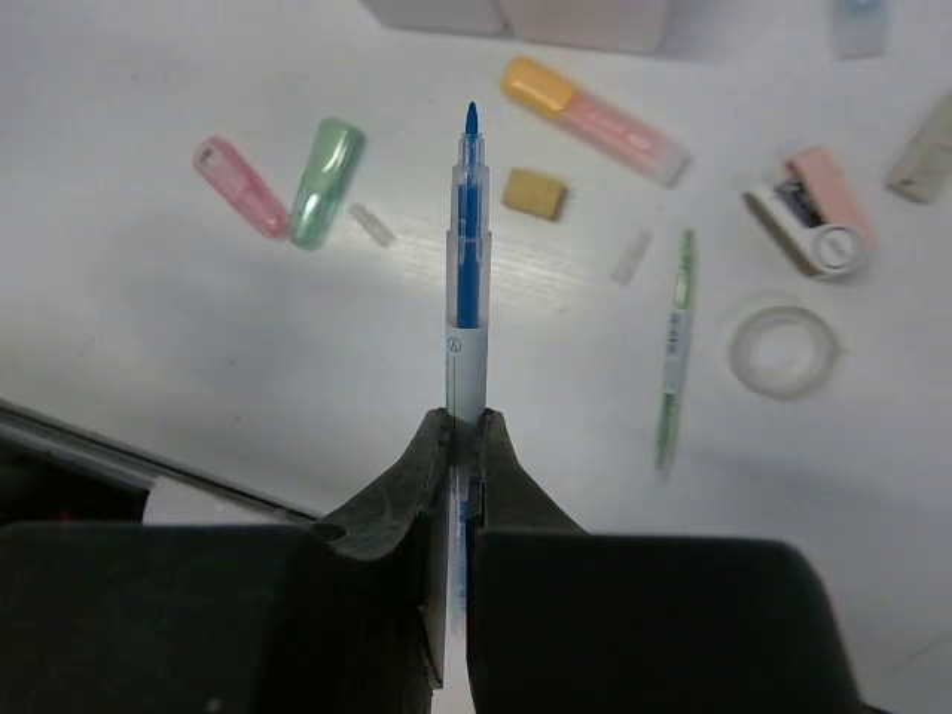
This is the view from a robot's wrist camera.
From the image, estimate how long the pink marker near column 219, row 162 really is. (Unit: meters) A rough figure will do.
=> Roughly 0.08 meters
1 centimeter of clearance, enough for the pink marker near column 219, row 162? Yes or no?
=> No
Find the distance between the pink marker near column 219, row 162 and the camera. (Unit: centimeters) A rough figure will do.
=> Roughly 39 centimeters
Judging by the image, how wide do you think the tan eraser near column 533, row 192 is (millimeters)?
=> Roughly 22 millimeters
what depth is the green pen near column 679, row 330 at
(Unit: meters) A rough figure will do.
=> Roughly 0.33 meters
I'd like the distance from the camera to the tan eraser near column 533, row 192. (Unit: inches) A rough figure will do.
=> Roughly 13 inches
